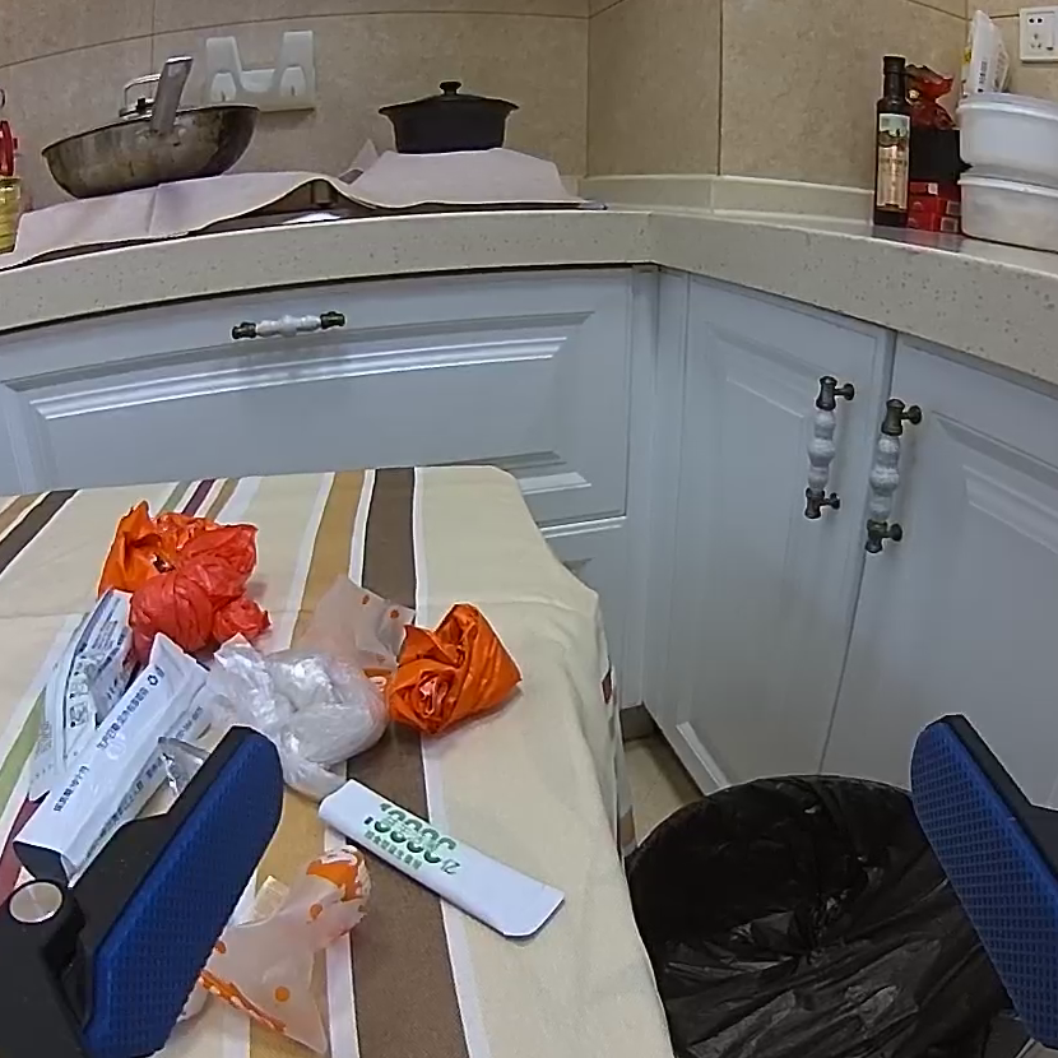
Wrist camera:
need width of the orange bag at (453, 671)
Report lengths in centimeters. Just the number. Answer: 5.0
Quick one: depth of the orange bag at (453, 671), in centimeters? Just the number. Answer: 29.1
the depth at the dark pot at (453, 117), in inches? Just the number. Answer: 37.5
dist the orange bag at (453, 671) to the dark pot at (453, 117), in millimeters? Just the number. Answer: 905
